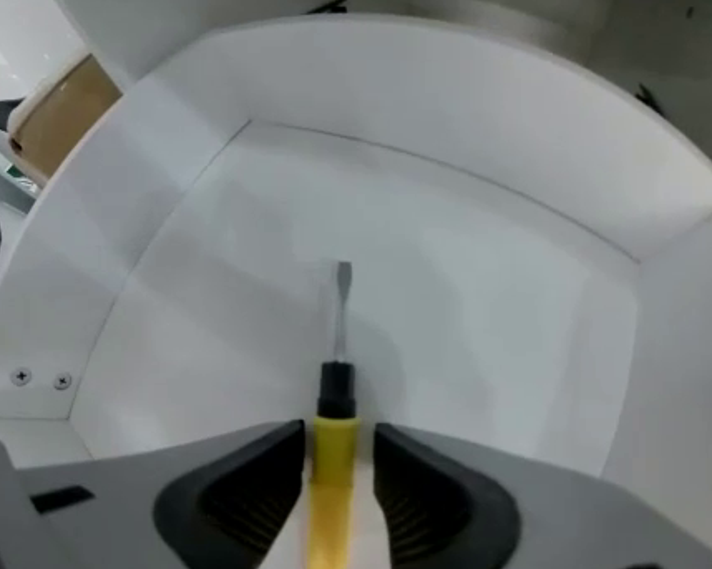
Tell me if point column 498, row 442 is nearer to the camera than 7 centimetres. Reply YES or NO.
NO
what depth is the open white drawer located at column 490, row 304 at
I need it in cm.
approximately 11.2 centimetres
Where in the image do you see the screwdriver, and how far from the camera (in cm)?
column 329, row 491, 9.3 centimetres
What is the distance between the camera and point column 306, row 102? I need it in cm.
approximately 14.4 centimetres
